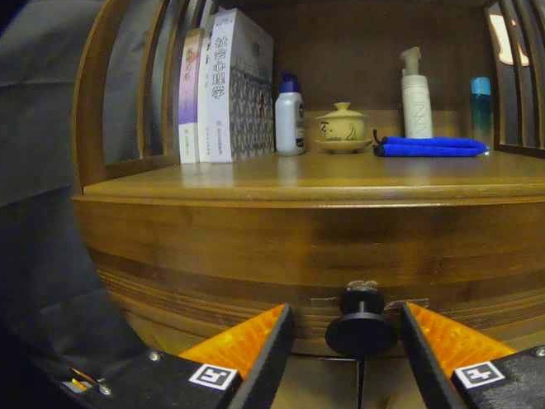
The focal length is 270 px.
Question: How far away from the viewer does the wooden cabinet at pixel (354,249) sit? In millimetres, please. A rough figure will do. Answer in JSON.
Answer: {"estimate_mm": 140}

Question: Is the surface at (196,35) nearer than 600 millimetres to the camera or not? Answer in JSON.
Answer: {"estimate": true}

Question: how about the surface at (197,56), is it farther than 100 millimetres from the camera
Answer in JSON.
Answer: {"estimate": true}

